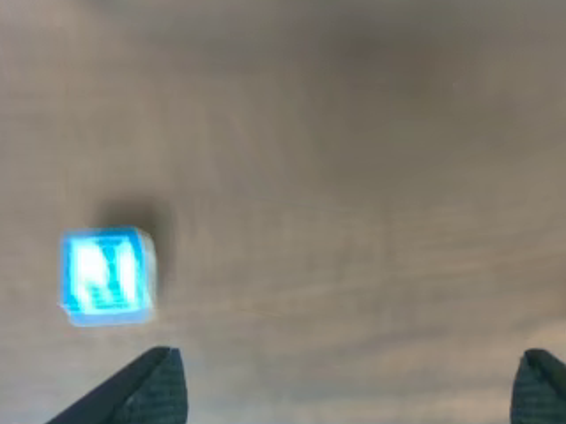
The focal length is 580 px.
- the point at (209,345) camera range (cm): 26.8
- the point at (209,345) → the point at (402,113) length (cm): 14.6
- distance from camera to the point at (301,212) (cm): 27.8
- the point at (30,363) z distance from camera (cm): 26.5
